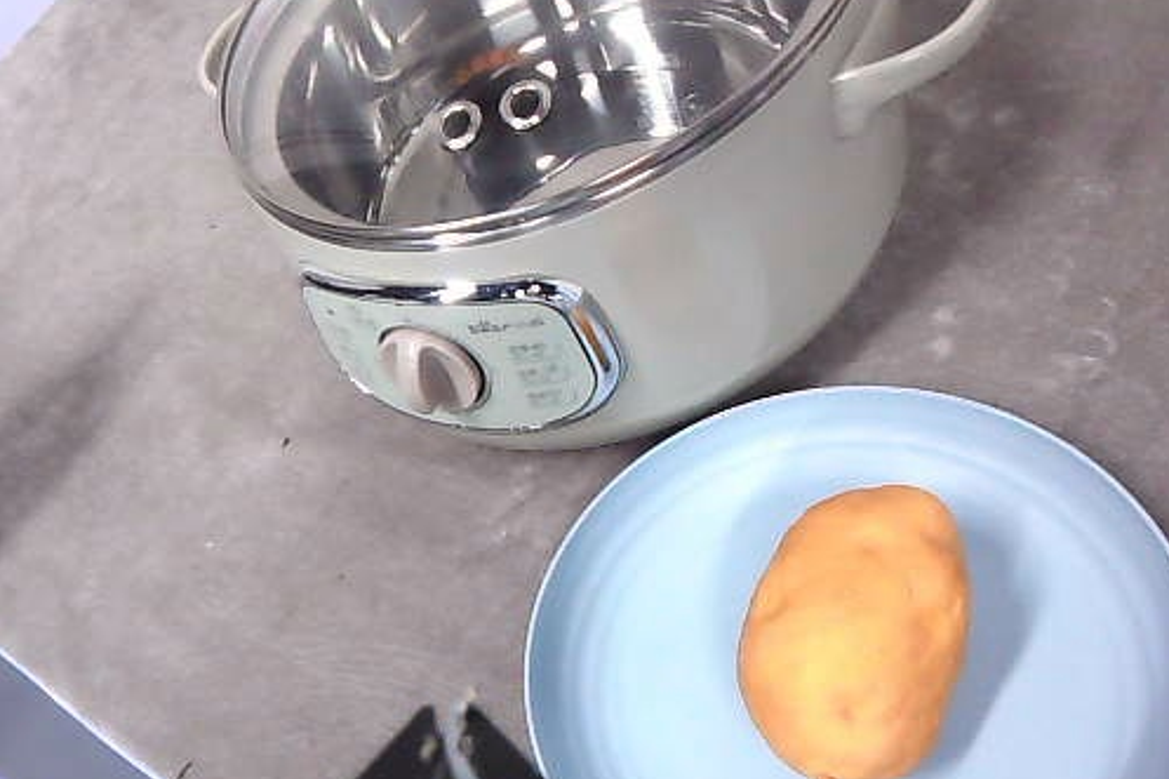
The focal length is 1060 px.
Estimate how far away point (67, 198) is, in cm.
67.3
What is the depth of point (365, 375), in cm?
40.1
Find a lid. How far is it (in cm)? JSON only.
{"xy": [408, 107], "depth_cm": 46.4}
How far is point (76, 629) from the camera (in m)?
0.489
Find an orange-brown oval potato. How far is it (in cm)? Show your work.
Location: (857, 627)
Edges: (809, 774), (905, 486)
Size in pixels = √((905 − 809)² + (774 − 486)²) = 304 px
True size ≈ 9.0 cm
Distance = focal length × true size ÷ size in pixels = 1060 × 9.0 ÷ 304 = 31.4 cm
